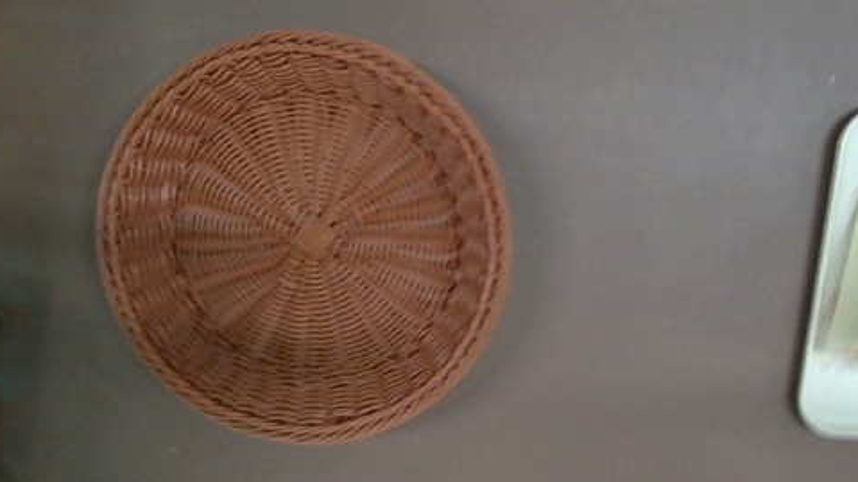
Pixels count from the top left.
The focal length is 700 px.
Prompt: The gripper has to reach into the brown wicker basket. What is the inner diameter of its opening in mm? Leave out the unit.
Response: 275

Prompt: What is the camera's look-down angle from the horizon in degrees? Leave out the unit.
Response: 82

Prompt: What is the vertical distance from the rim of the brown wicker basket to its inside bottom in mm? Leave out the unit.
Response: 44

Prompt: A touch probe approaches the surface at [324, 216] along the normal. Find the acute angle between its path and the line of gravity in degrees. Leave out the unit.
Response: 3

